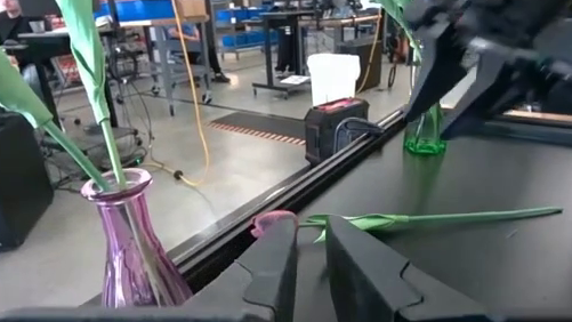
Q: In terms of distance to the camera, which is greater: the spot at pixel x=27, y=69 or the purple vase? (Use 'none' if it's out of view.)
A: I think the spot at pixel x=27, y=69.
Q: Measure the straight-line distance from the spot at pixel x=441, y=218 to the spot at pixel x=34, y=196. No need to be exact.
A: About 7 ft apart.
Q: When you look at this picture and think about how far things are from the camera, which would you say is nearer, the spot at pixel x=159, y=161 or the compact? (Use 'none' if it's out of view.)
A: none
